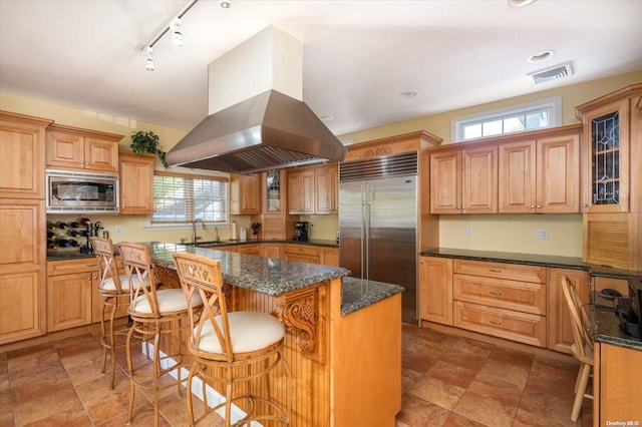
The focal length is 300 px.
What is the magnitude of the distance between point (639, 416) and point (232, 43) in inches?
127

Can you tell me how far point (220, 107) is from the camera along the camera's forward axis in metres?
2.44

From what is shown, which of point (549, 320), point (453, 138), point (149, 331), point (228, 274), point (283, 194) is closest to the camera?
point (228, 274)

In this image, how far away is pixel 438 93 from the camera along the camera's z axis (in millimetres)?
3420

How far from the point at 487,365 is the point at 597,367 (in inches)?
61.9

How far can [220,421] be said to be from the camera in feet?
6.66

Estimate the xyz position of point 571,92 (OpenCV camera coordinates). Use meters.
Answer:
(2.64, -1.27, 3.17)

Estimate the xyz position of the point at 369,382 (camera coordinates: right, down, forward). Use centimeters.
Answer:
(28, 97, 173)

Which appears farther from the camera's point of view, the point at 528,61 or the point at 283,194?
the point at 283,194

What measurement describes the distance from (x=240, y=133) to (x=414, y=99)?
2.56 meters

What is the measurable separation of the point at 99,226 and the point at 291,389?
146 inches

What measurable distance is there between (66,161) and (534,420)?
4995 millimetres

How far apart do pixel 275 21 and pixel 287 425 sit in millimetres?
2568

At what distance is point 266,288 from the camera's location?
4.22 feet

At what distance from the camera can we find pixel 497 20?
2.13 meters

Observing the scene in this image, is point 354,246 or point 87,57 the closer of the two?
point 87,57

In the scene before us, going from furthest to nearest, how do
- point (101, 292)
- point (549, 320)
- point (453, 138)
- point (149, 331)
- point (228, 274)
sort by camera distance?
point (453, 138)
point (549, 320)
point (101, 292)
point (149, 331)
point (228, 274)

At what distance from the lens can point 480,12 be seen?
2.05m

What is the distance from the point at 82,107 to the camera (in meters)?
3.86

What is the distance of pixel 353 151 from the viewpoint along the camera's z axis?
4297 millimetres

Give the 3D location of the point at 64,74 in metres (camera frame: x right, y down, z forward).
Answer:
(-2.48, -1.35, 2.92)

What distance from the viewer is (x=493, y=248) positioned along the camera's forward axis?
12.2ft

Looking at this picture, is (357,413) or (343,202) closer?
(357,413)
